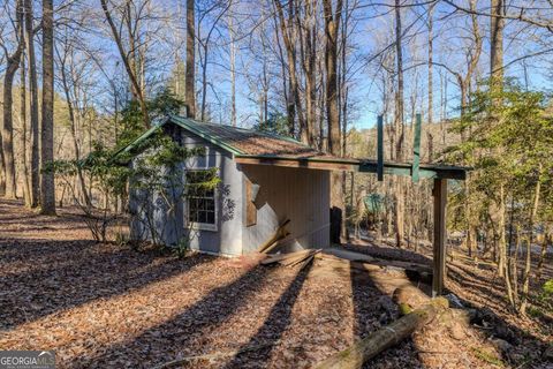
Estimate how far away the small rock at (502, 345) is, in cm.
462.9
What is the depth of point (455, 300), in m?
5.78
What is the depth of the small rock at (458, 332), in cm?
484.4
